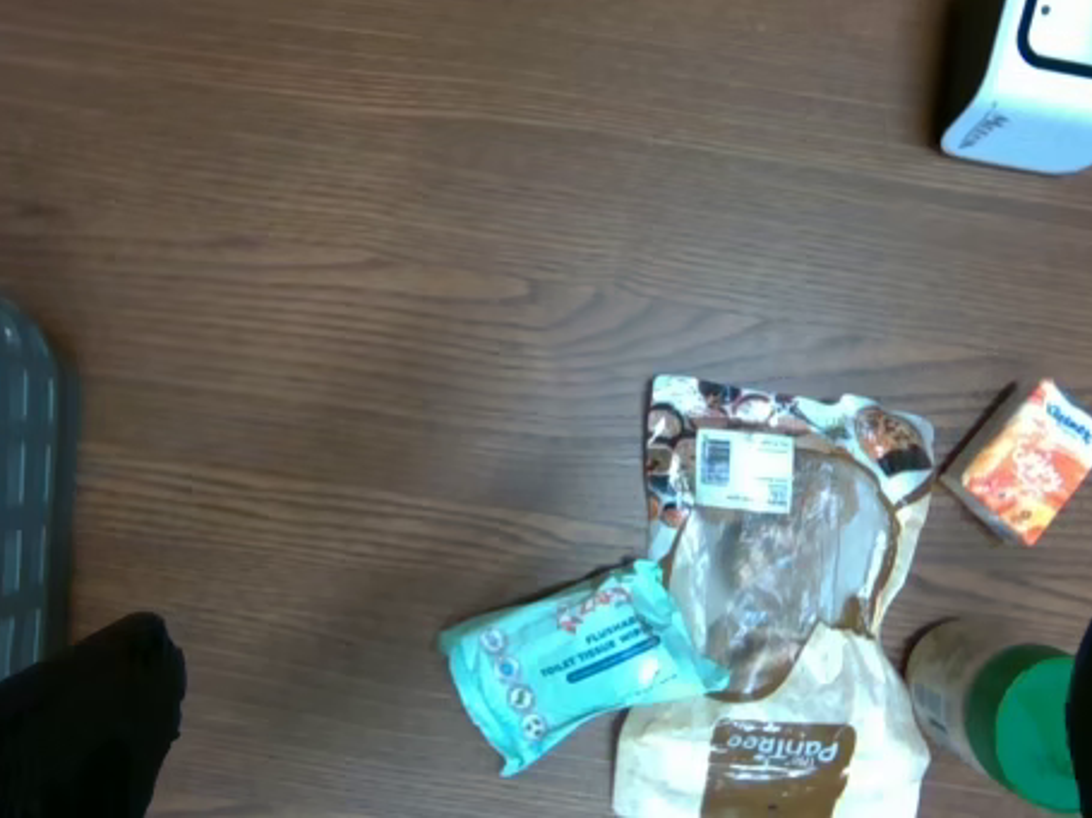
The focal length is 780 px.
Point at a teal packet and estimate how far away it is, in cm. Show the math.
Position in the image: (584, 653)
Edge pixels: (467, 707), (679, 618)
Size in the image = sqrt((679 - 467)^2 + (707 - 618)^2) = 230 px
Actual size ≈ 11.4 cm
Distance from the camera = focal length * actual size / size in the image = 780 * 11.4 / 230 = 38.7 cm
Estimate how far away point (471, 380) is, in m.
0.416
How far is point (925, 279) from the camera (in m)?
0.439
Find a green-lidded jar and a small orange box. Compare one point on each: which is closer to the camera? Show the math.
Green-lidded jar: pixel (990, 682), depth ≈ 34.4 cm
Small orange box: pixel (1016, 473), depth ≈ 40.2 cm
Compare the depths: 34.4 < 40.2
Answer: green-lidded jar
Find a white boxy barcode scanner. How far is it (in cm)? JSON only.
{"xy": [1064, 27], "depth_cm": 38.3}
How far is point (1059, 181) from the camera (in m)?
0.451
